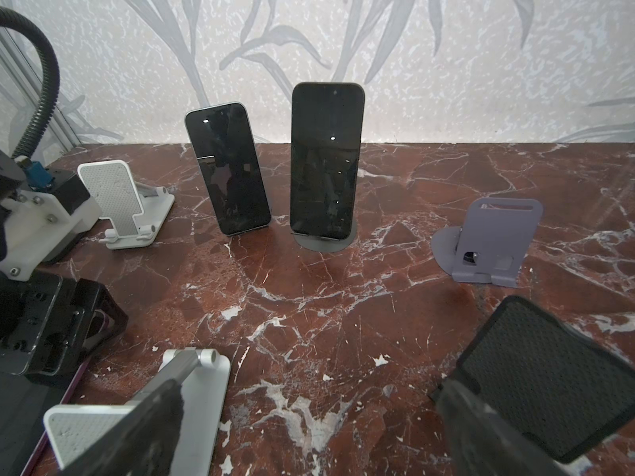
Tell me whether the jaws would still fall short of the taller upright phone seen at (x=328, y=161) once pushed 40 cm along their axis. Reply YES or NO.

NO

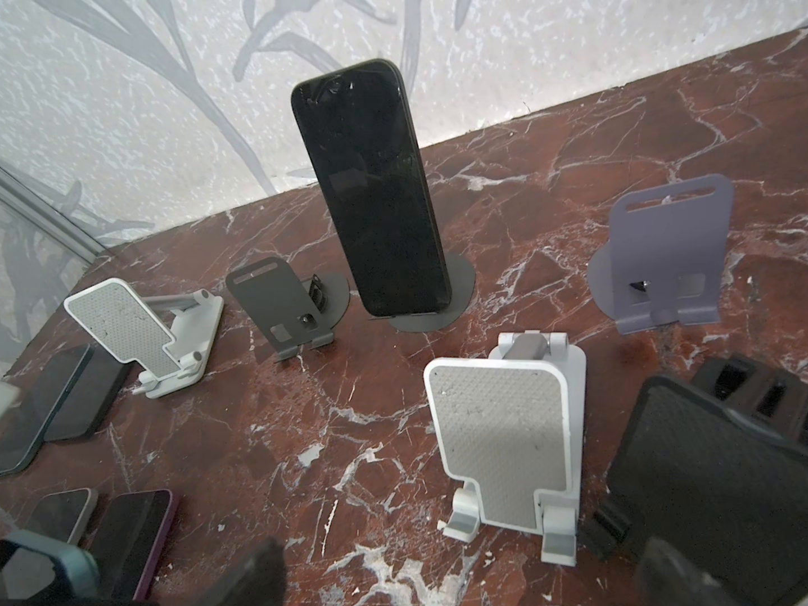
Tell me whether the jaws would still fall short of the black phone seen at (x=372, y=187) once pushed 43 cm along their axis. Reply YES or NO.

NO

